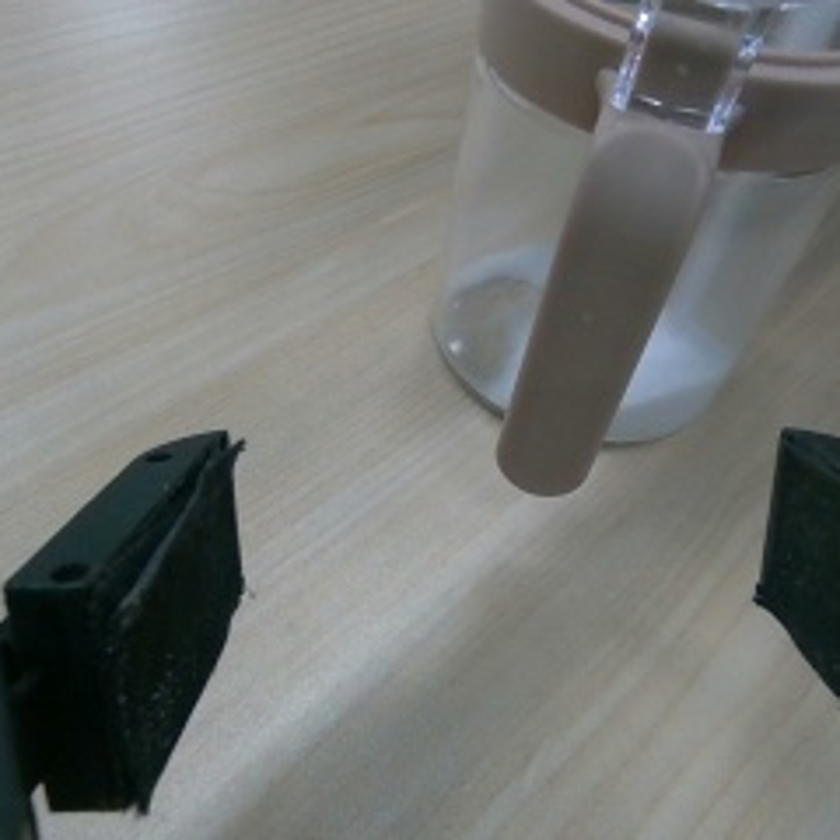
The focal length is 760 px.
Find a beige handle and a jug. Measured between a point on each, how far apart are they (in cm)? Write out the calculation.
Beige handle: at (652, 162), depth ≈ 10.4 cm
Jug: at (673, 117), depth ≈ 10.6 cm
Difference in the image plane ≈ 0.8 cm
Depth difference = 10.6 - 10.4 = 0.2 cm
Distance = sqrt(difference in the image plane^2 + depth difference^2) = sqrt(0.8^2 + 0.2^2) = 0.8 cm
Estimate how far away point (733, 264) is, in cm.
15.0
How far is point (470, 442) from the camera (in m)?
0.181
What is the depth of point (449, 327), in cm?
18.9
